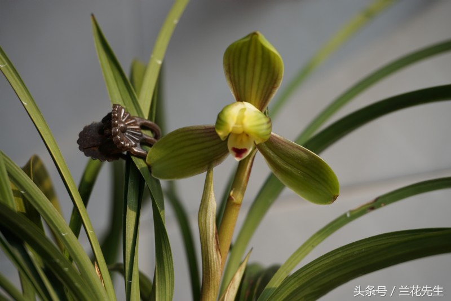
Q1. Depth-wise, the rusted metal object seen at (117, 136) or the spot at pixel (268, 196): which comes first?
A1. rusted metal object seen at (117, 136)

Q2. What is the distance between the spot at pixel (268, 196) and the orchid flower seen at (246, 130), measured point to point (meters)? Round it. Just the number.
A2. 0.04

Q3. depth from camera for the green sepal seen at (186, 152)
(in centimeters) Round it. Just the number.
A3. 16

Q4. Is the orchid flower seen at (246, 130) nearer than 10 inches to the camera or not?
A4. Yes

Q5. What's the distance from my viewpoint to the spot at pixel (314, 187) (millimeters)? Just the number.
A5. 156

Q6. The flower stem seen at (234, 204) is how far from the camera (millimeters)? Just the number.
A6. 163

